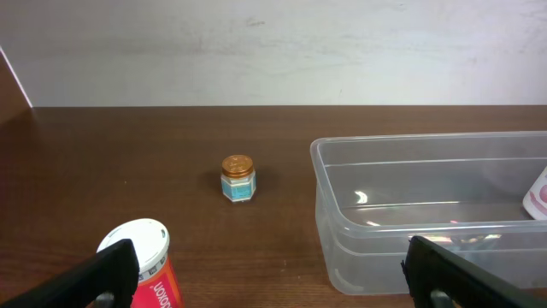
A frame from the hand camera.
**Question:** When the wrist drifts left in the image from above the white cap @ (145,230), is it going away from or toward the gold-lidded Tiger Balm jar?
**Answer:** Away from

**Question:** Taking horizontal pixel position as a number rising toward the right, does the white cap @ (145,230) score higher than the gold-lidded Tiger Balm jar?
**Answer:** No

**Question:** To stretch a string straight from the camera to one object, which needs the shorter string, the gold-lidded Tiger Balm jar or the white cap @ (145,230)?
**Answer:** The white cap

**Question:** Using a camera frame where z increases straight out from the lens, is the z value of the white cap @ (145,230) larger than that of the gold-lidded Tiger Balm jar?
**Answer:** No

